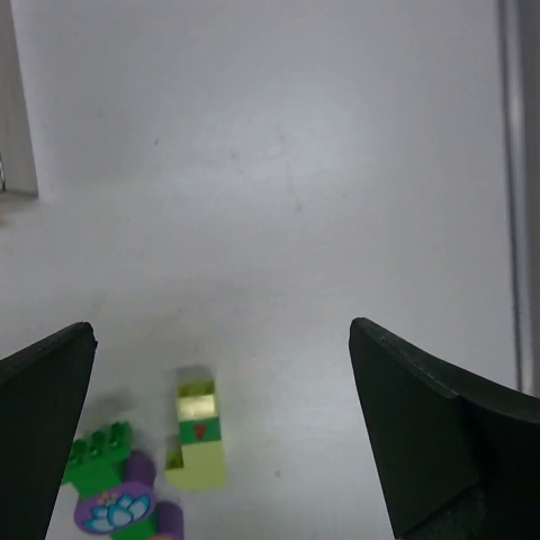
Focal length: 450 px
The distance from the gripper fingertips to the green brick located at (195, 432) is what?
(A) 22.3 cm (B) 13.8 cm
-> (A) 22.3 cm
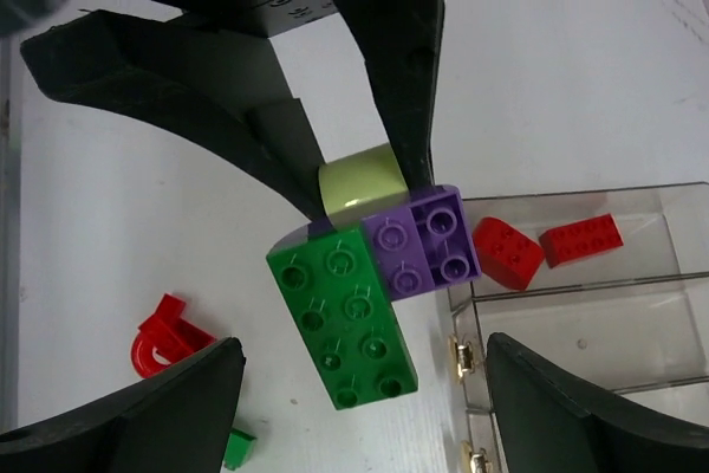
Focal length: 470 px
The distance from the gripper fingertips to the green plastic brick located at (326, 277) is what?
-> 2.5 cm
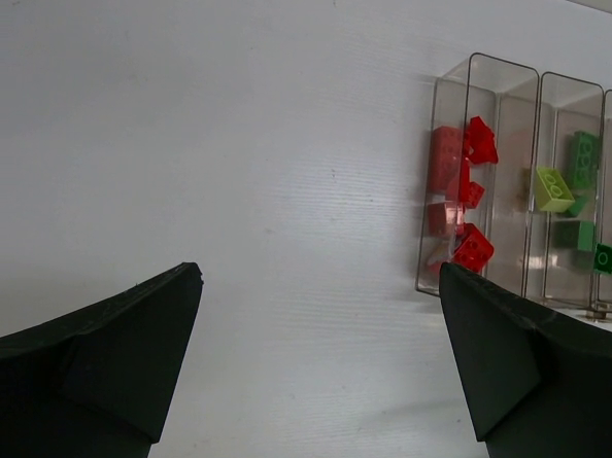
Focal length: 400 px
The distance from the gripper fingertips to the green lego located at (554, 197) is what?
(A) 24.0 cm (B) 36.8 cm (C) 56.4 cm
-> (B) 36.8 cm
